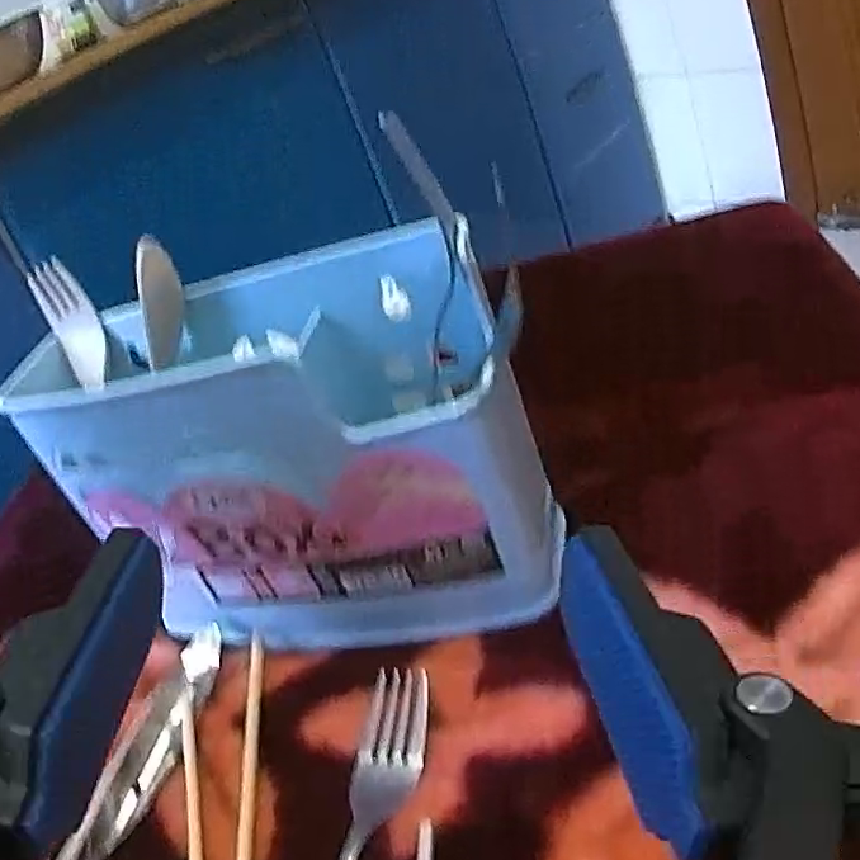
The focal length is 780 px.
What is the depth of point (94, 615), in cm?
9.0
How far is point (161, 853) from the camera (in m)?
0.230
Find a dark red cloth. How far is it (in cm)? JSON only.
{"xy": [724, 402], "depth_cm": 33.5}
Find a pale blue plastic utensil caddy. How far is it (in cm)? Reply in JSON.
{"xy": [324, 494], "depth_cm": 26.0}
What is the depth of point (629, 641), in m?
0.085
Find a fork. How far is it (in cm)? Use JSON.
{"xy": [393, 740], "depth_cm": 24.7}
